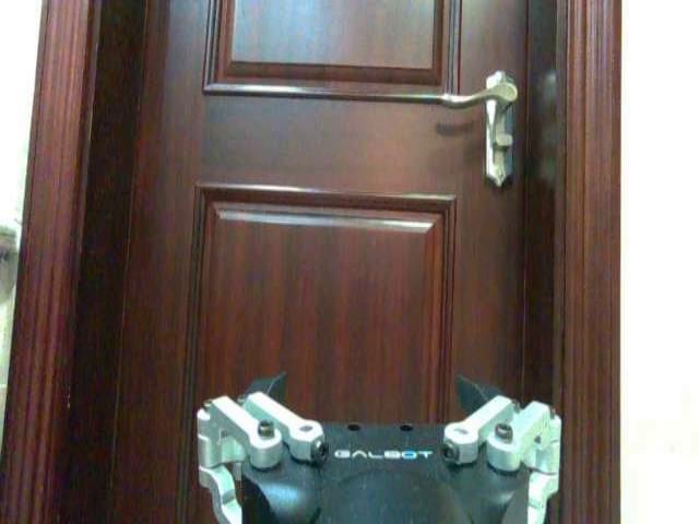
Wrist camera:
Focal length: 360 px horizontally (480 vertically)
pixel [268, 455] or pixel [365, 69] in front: pixel [268, 455]
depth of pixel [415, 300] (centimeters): 57.6
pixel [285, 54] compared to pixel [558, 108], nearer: pixel [558, 108]
